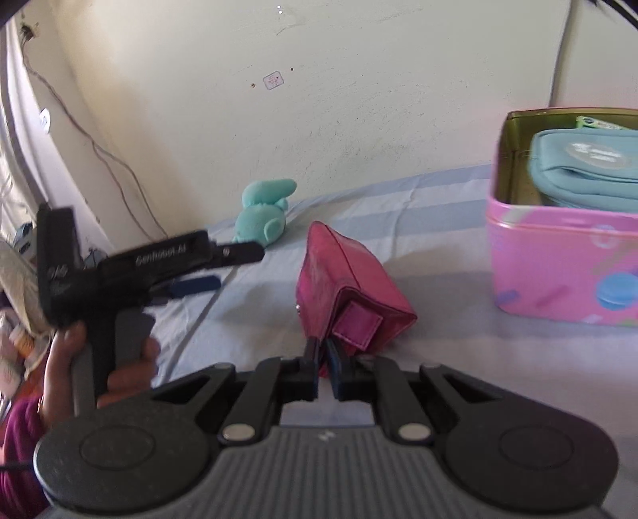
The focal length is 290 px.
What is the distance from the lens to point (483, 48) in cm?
25.4

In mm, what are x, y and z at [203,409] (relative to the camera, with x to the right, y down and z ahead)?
(-30, 33, 63)

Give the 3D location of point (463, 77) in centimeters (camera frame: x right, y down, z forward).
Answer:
(18.0, -25.8, 29.4)

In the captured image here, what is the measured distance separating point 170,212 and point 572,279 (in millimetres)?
827

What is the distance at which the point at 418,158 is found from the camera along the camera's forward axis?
399mm

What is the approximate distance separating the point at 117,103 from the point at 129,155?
15.6 centimetres

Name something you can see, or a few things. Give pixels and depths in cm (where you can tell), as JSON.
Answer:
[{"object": "magenta leather pouch", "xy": [343, 280]}, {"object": "pink printed tin box", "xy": [558, 264], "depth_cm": 11.0}, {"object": "mint plush toy", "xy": [263, 216], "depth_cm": 36.6}, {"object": "teal fabric pouch", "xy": [582, 180]}]

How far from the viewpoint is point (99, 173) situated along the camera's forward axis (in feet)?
1.999

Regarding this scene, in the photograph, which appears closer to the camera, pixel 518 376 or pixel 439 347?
pixel 518 376

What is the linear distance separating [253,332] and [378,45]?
1.261 ft

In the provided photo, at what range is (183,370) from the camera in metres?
0.224

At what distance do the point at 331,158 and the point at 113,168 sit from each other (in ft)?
2.127

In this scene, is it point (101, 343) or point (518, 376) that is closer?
point (518, 376)

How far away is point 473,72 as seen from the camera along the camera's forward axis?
28.3cm

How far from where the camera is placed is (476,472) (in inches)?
1.58

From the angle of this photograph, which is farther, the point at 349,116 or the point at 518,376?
the point at 349,116

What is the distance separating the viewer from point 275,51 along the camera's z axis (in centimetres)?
35.7

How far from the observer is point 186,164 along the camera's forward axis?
0.578 metres
